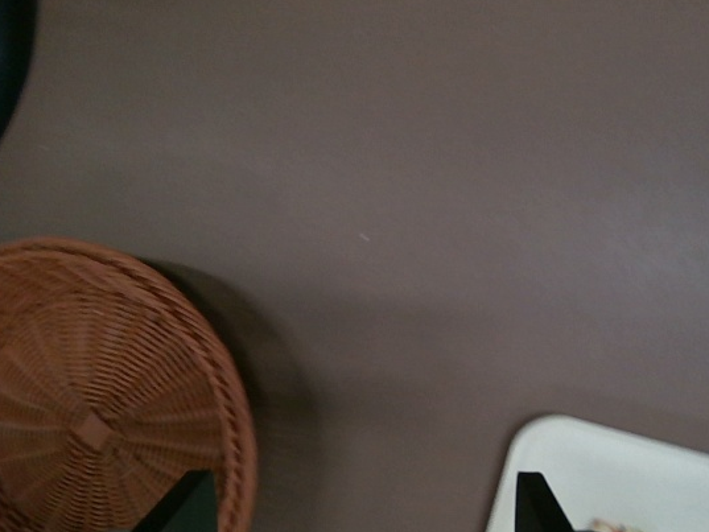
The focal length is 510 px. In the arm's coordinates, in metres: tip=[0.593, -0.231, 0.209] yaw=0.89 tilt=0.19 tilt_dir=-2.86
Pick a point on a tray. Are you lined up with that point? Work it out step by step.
Tray: pixel (695, 506)
Going straight down, the gripper lands at: (432, 370)
Gap right in the picture ≈ 0.177 m
Gap up in the picture ≈ -0.090 m
Picture right, in the arm's axes = (cos(yaw), sin(yaw)) = (cos(0.89), sin(0.89)) = (0.629, 0.777)
Picture up, in the arm's axes = (-sin(yaw), cos(yaw)) = (-0.777, 0.629)
Move = gap right × picture right + gap up × picture up = 0.177 × (0.629, 0.777) + (-0.090) × (-0.777, 0.629) = (0.181, 0.081) m
New position = tip + move = (0.593, -0.231) + (0.181, 0.081) = (0.774, -0.150) m
Distance to move = √(0.181² + 0.081²) = 0.198 m
Lined up (within 0.02 m)? 0.198 ≥ 0.02, so no
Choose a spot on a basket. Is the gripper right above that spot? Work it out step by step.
Basket: pixel (87, 412)
Going straight down, the gripper lands at: (432, 370)
Gap right in the picture ≈ -0.269 m
Gap up in the picture ≈ -0.035 m
Picture right, in the arm's axes = (cos(yaw), sin(yaw)) = (cos(0.89), sin(0.89)) = (0.629, 0.777)
Picture up, in the arm's axes = (-sin(yaw), cos(yaw)) = (-0.777, 0.629)
Move = gap right × picture right + gap up × picture up = -0.269 × (0.629, 0.777) + (-0.035) × (-0.777, 0.629) = (-0.142, -0.231) m
New position = tip + move = (0.593, -0.231) + (-0.142, -0.231) = (0.451, -0.462) m
Distance to move = √((-0.142)² + (-0.231)²) = 0.271 m
Lined up (within 0.02 m)? 0.271 ≥ 0.02, so no
